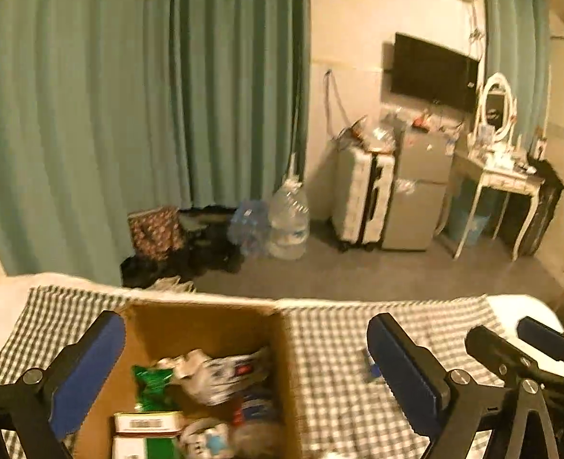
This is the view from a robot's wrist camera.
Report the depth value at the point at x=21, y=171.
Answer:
The depth is 0.56 m.
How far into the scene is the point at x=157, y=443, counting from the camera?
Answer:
0.24 m from the camera.
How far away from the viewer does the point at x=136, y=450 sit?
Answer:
It's about 0.23 m away.
